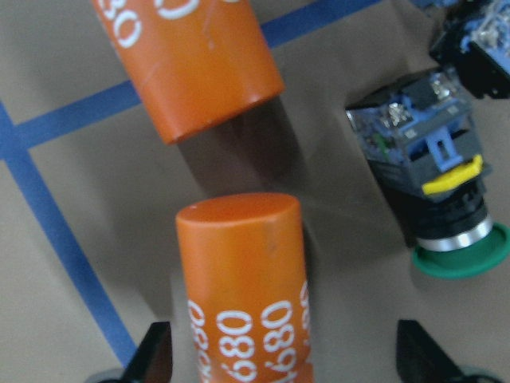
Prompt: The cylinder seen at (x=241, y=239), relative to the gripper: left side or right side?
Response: left

